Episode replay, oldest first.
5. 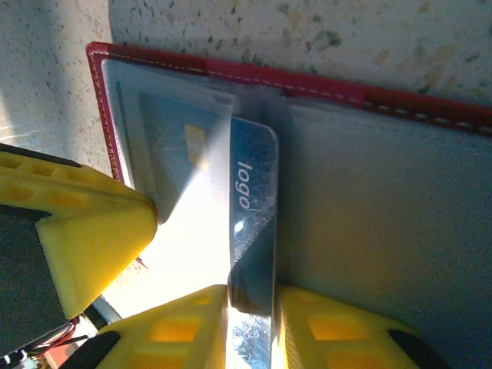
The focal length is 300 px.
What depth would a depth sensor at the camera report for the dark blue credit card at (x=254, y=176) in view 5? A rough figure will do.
It's 71mm away.
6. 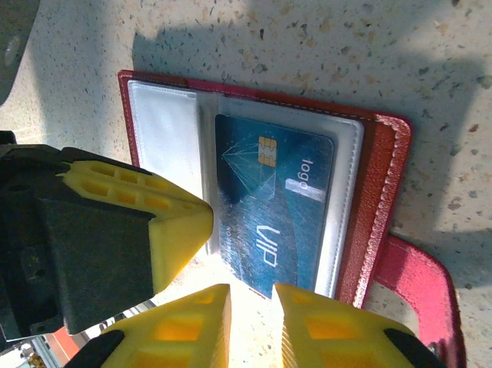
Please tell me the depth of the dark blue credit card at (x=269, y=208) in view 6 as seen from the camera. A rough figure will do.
The camera is 126mm from the dark blue credit card at (x=269, y=208) in view 6.
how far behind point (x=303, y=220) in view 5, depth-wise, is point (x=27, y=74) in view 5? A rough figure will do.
Roughly 108mm farther from the camera.
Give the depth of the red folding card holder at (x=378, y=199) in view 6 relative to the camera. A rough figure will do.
About 95mm from the camera.
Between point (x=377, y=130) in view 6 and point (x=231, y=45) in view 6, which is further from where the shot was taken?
Point (x=231, y=45) in view 6 is more distant.
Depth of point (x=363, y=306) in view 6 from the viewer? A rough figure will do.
116mm, roughly.
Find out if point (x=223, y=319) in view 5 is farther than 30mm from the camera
yes
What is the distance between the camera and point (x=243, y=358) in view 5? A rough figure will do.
Point (x=243, y=358) in view 5 sits about 103mm away.
